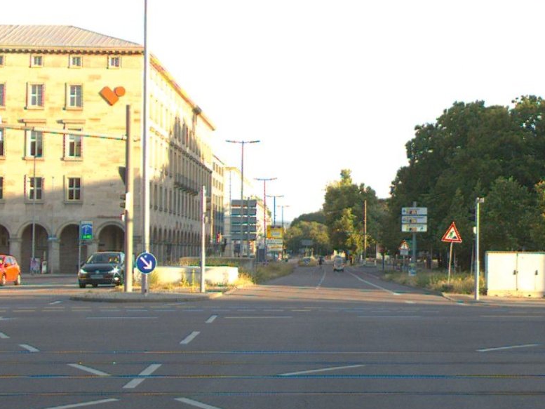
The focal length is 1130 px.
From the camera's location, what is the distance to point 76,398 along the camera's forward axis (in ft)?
36.3

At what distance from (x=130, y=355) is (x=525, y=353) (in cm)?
551

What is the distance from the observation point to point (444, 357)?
15.2 meters

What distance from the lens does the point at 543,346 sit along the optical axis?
16.9 metres

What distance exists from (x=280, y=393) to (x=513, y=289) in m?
35.1

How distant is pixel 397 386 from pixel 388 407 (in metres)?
1.62

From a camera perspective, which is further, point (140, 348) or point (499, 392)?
point (140, 348)

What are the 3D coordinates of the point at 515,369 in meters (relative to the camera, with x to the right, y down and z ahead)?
(2.94, 1.91, 13.56)

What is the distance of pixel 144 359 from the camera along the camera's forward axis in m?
15.0

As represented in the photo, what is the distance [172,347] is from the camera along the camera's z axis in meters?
17.0

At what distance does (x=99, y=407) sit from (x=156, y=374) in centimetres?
261

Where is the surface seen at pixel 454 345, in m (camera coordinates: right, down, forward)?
(2.82, 2.08, 17.38)

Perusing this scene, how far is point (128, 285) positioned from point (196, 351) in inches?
942

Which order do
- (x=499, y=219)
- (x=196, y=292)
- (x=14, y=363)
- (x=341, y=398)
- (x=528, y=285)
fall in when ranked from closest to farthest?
(x=341, y=398)
(x=14, y=363)
(x=196, y=292)
(x=528, y=285)
(x=499, y=219)

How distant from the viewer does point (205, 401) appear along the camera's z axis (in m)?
10.8

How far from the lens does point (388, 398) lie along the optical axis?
1091 cm

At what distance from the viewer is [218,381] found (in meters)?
12.5

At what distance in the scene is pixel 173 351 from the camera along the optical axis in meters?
16.2

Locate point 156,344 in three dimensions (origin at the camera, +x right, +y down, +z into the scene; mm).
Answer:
(-1801, 2070, 17736)

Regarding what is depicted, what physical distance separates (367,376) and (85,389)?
3.21m

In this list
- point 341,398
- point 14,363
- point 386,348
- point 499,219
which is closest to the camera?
point 341,398

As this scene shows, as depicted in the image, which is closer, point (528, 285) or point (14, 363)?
point (14, 363)

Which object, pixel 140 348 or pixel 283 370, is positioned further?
pixel 140 348
